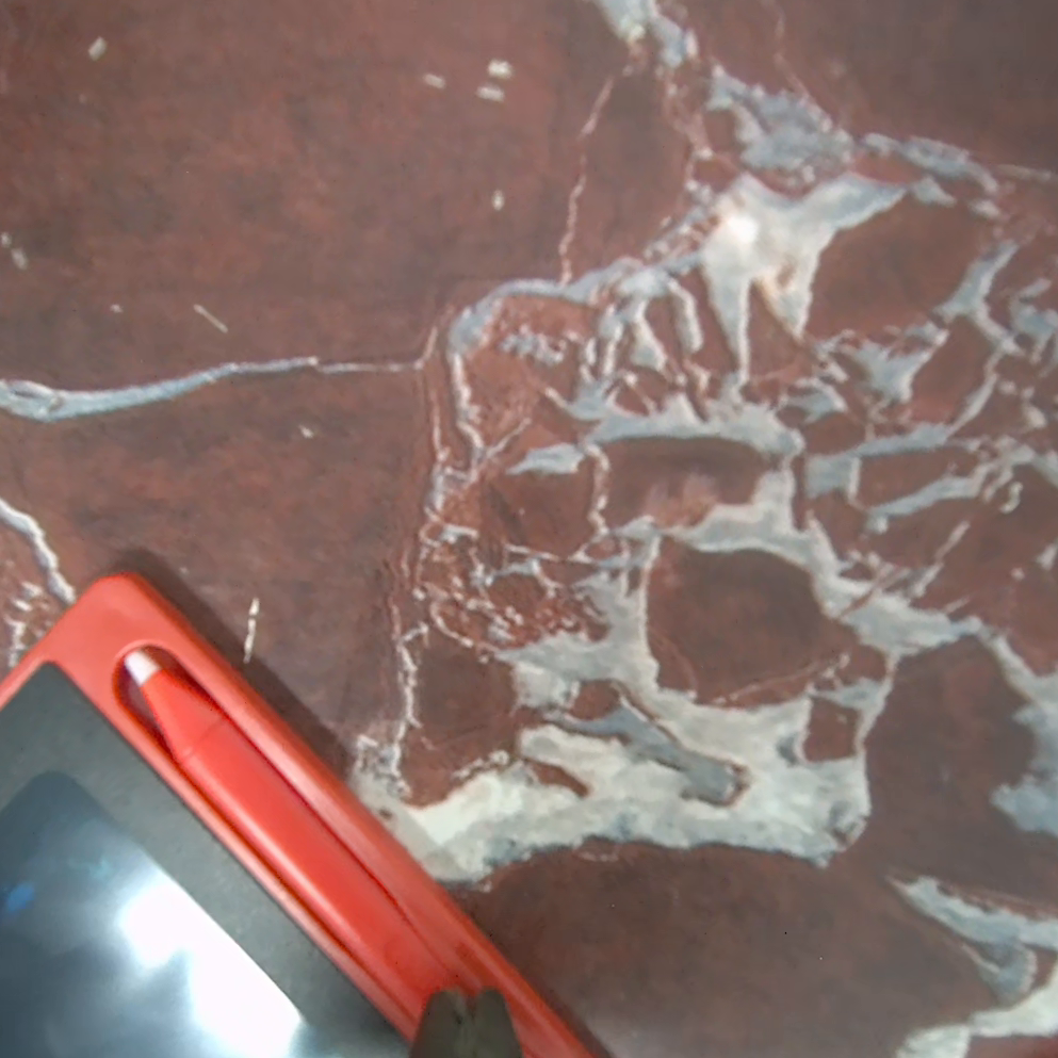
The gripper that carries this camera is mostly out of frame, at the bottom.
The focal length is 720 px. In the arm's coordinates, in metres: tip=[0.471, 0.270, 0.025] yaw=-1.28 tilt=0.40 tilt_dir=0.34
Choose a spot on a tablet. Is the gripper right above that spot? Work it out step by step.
Tablet: at (62, 1038)
Where the gripper would land: (465, 990)
Error right in the picture ~ -0.059 m
Error up in the picture ~ -0.008 m
Picture right, in the arm's axes = (cos(yaw), sin(yaw)) = (cos(-1.28), sin(-1.28)) = (0.287, -0.958)
Picture up, in the arm's axes = (-sin(yaw), cos(yaw)) = (0.958, 0.287)
Move = error right * picture right + error up * picture up = -0.059 * (0.287, -0.958) + (-0.008) * (0.958, 0.287) = (-0.025, 0.054) m
Target = tip + move = (0.471, 0.270) + (-0.025, 0.054) = (0.446, 0.324) m
Distance to move = sqrt((-0.025)**2 + 0.054**2) = 0.060 m
Lined up (within 0.02 m)? 0.060 >= 0.02, so no
